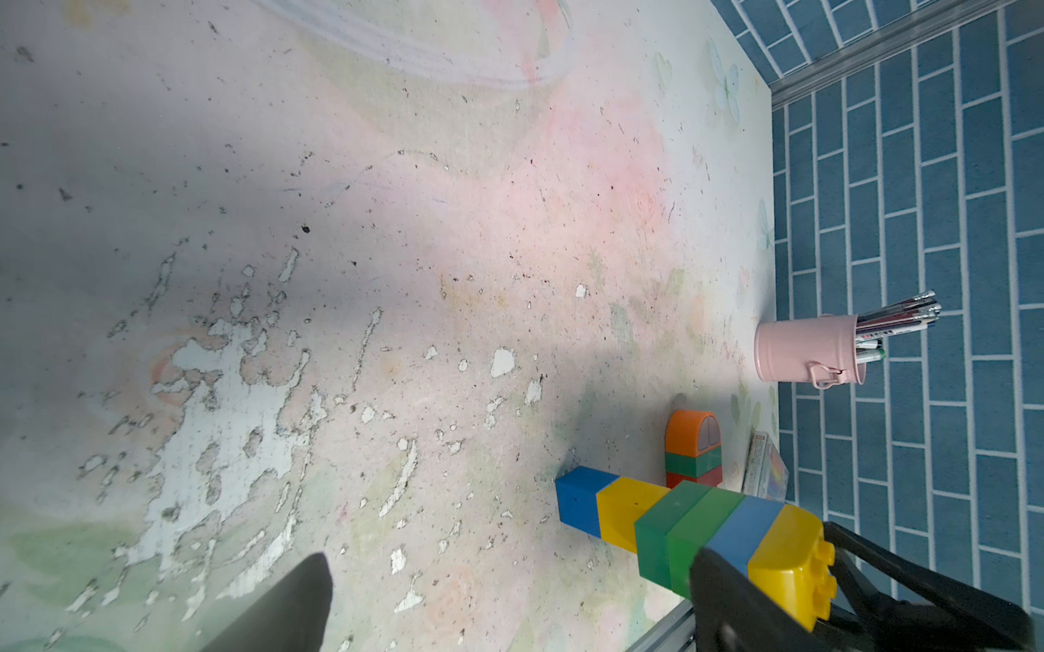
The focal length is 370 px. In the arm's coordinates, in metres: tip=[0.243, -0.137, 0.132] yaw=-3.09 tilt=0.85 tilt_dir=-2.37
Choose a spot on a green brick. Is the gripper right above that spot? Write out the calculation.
Green brick: pixel (676, 503)
Spot straight below the gripper: (354, 465)
Offset right in the image ~ 0.168 m
Offset up in the image ~ -0.034 m
Image right, in the arm's axes = (cos(yaw), sin(yaw)) = (cos(-3.09), sin(-3.09)) = (-0.999, -0.052)
Image up, in the arm's axes = (-sin(yaw), cos(yaw)) = (0.052, -0.999)
Move = offset right * image right + offset up * image up = 0.168 * (-0.999, -0.052) + (-0.034) * (0.052, -0.999) = (-0.170, 0.025) m
New position = tip + move = (0.243, -0.137) + (-0.170, 0.025) = (0.073, -0.112) m
Length of the move = sqrt((-0.170)**2 + 0.025**2) = 0.172 m
Lined up (within 0.02 m)? 0.172 >= 0.02, so no
